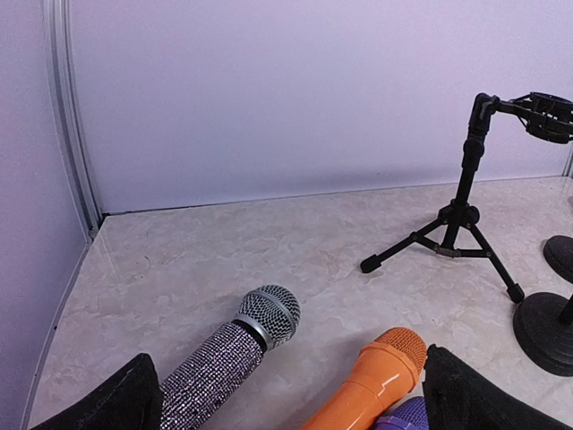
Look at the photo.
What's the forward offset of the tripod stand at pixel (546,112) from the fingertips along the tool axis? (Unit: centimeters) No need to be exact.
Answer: 18 cm
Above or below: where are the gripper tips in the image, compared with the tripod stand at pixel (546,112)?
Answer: Below
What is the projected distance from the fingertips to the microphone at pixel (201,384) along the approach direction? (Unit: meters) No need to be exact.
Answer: 0.05 m
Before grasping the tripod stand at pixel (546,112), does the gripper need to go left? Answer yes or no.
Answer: No
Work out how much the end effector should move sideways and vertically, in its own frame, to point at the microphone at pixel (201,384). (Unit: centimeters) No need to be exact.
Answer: 6 cm to the left / 9 cm down
